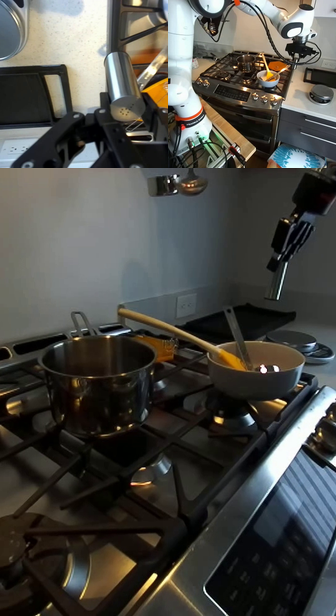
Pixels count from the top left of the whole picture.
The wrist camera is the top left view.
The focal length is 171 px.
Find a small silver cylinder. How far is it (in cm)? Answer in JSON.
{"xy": [119, 77], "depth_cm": 16.2}
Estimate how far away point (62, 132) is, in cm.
10.1
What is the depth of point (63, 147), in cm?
9.6
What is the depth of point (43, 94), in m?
0.472
